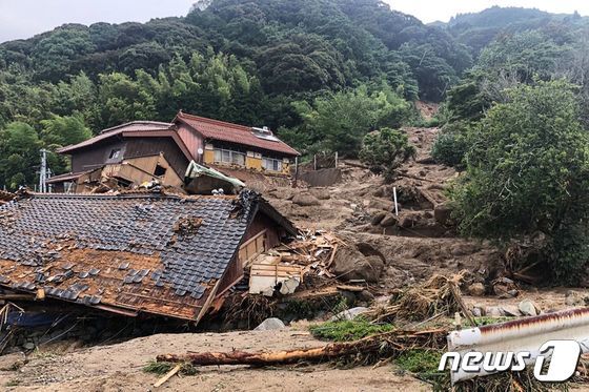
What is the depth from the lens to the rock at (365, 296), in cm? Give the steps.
Edge pixels: (358, 296), (374, 296)
Real span parallel to the image plane ≈ 33.9 cm
Span in pixels = 374 - 358 = 16 px
Focal length ≈ 430 px
Depth = focal length · real span / span in pixels = 430 · 33.9 / 16 = 911.1 cm
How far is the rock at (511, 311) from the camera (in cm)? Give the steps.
Edge pixels: (499, 306), (521, 315)
Real span parallel to the image plane ≈ 37.8 cm
Span in pixels = √((521 - 499)² + (315 - 306)²) = 24 px
Depth = focal length · real span / span in pixels = 430 · 37.8 / 24 = 677.2 cm
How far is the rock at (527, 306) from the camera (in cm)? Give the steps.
Edge pixels: (518, 309), (539, 310)
Real span parallel to the image plane ≈ 33.9 cm
Span in pixels = √((539 - 518)² + (310 - 309)²) = 21 px
Depth = focal length · real span / span in pixels = 430 · 33.9 / 21 = 694.1 cm
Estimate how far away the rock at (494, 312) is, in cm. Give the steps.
Edge pixels: (485, 312), (503, 311)
Real span parallel to the image plane ≈ 28.8 cm
Span in pixels = √((503 - 485)² + (312 - 311)²) = 18 px
Depth = focal length · real span / span in pixels = 430 · 28.8 / 18 = 688.0 cm
